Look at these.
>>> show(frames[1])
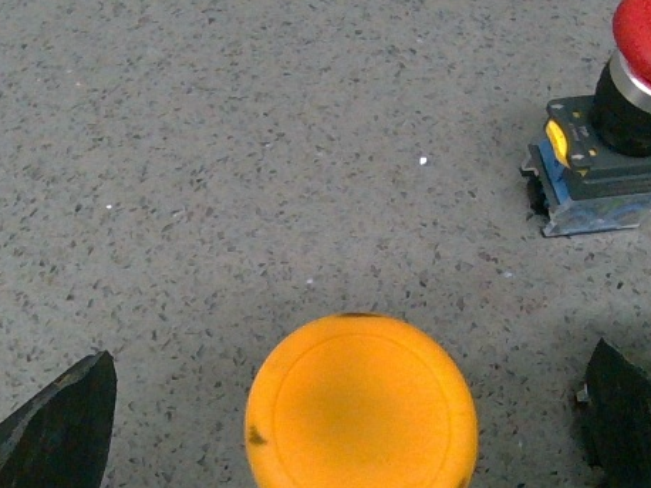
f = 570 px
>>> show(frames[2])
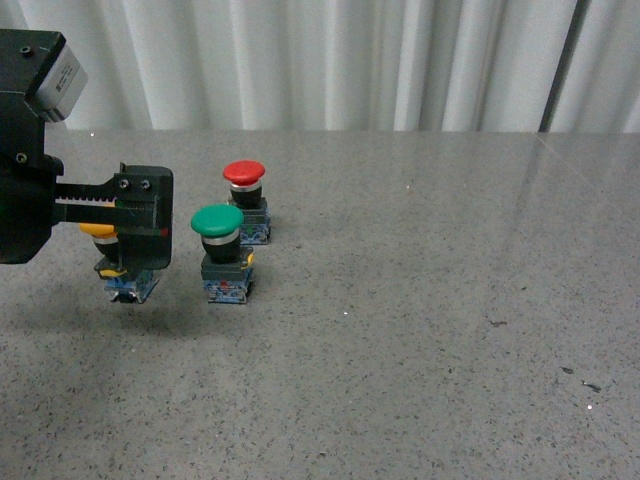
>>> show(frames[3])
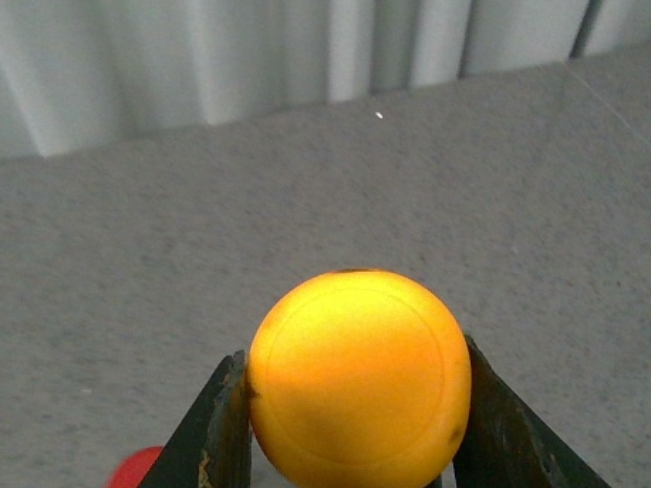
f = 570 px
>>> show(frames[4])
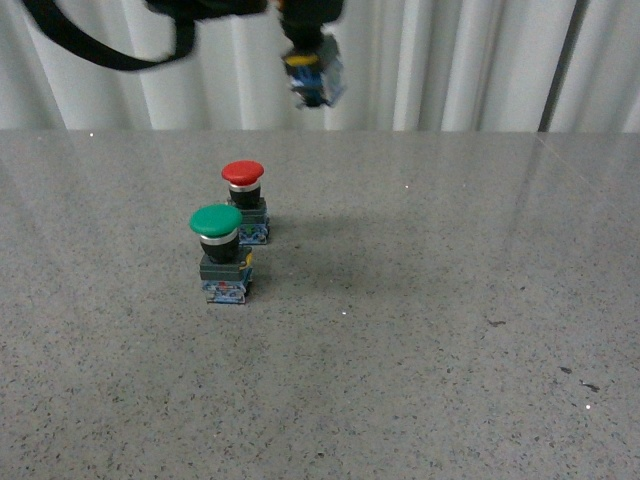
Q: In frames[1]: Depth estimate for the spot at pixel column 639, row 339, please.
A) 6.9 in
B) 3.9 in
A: A) 6.9 in
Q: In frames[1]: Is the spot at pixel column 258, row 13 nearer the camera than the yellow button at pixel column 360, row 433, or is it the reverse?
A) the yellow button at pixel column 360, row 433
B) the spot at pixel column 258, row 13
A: A) the yellow button at pixel column 360, row 433
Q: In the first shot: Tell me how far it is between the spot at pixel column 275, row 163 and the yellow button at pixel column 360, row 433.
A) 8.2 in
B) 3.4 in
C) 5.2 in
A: C) 5.2 in
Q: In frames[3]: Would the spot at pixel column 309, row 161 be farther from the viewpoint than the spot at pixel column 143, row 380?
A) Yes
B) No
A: A) Yes
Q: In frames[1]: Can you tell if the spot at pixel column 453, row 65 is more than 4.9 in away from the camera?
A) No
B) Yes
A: B) Yes
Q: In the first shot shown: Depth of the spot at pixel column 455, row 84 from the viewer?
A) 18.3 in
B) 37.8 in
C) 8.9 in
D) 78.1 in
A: C) 8.9 in
